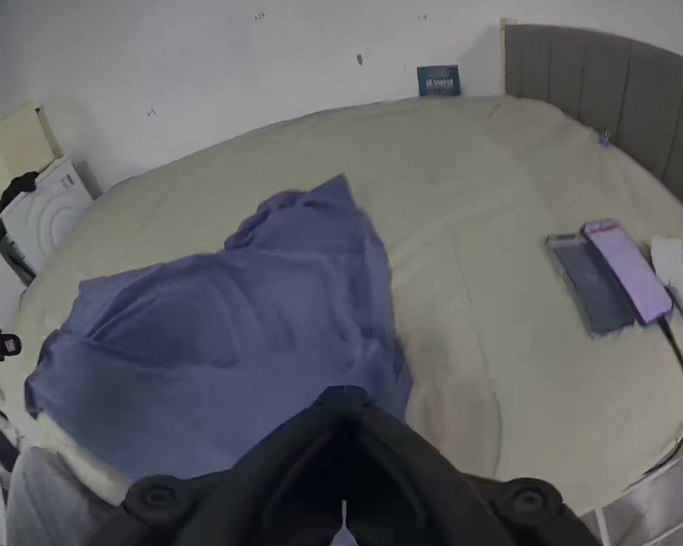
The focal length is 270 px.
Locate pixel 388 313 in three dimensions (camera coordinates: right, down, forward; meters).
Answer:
(0.042, 0.036, 0.239)

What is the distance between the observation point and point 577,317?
0.671ft

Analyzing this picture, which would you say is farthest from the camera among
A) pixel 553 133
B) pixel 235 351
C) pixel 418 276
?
pixel 553 133

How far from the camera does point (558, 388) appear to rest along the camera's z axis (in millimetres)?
172

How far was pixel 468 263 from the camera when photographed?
28.0 cm

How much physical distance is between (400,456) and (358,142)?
0.62 metres

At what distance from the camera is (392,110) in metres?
0.75

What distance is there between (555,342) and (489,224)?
0.17 meters

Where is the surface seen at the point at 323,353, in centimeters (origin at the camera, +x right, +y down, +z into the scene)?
(-1.6, 6.9, 22.4)

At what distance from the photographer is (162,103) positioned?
35.38 inches

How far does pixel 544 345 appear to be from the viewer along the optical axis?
20.0cm

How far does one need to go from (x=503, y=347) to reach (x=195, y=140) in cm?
136.7

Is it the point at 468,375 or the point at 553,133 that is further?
the point at 553,133

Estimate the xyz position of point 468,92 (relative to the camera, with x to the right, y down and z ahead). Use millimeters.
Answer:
(534, -764, 890)

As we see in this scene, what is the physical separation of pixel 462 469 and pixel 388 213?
1.023ft

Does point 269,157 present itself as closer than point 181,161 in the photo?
Yes

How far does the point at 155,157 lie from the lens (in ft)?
3.56

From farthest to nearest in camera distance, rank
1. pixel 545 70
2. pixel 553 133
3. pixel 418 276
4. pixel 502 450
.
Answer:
pixel 545 70 → pixel 553 133 → pixel 418 276 → pixel 502 450

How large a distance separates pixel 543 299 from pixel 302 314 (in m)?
0.25

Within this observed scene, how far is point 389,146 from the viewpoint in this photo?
0.52m

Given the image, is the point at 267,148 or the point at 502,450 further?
the point at 267,148

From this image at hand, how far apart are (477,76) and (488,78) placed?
5.3 cm

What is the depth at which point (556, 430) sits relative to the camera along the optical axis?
15.0 centimetres
